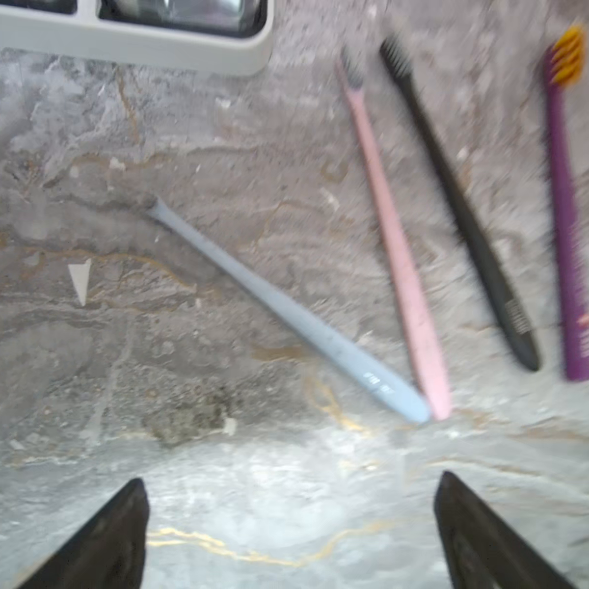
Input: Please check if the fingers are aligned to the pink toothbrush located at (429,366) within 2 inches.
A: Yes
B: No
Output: B
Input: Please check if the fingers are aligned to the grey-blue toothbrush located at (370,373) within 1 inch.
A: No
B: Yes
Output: A
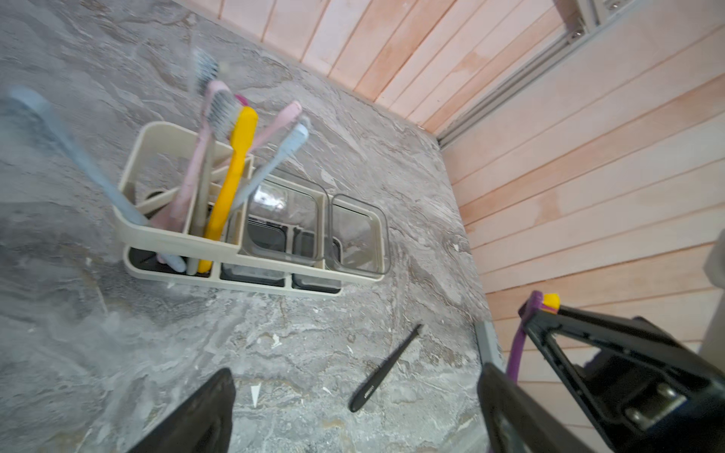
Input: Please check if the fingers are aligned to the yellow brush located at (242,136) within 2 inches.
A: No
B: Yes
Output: A
